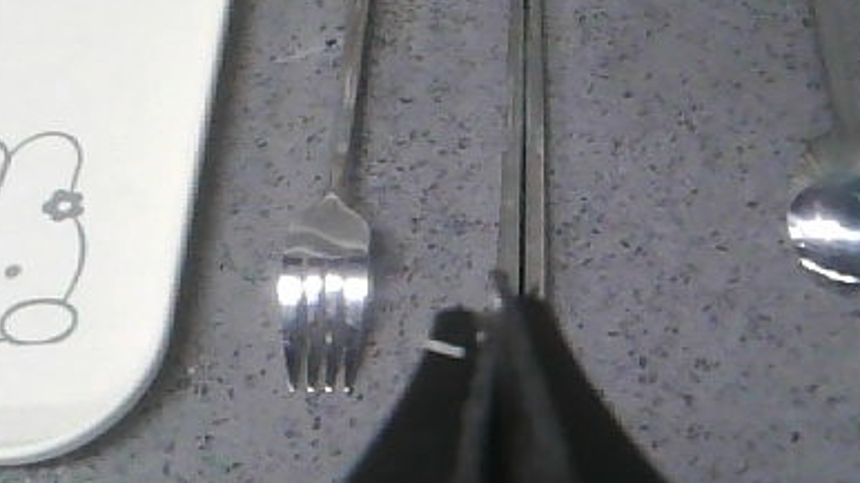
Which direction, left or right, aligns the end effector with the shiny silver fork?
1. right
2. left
2.
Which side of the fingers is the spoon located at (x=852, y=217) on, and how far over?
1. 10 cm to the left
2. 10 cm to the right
2.
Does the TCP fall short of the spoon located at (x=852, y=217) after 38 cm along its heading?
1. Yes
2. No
2.
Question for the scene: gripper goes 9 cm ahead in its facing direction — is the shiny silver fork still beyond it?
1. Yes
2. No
1.
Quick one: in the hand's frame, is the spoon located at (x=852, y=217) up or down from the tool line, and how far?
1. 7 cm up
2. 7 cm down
2.
